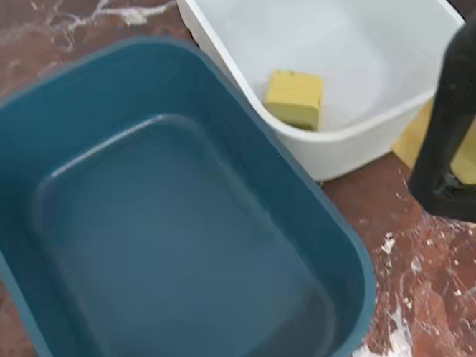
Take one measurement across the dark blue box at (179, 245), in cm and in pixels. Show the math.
Actual span ~ 16.5 cm
Edges: (25, 327), (310, 177)
Span in the image = sqrt((310 - 25)**2 + (327 - 177)**2) = 322 px
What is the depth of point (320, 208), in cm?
27.5
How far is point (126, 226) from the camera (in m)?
0.332
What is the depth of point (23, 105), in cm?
30.4
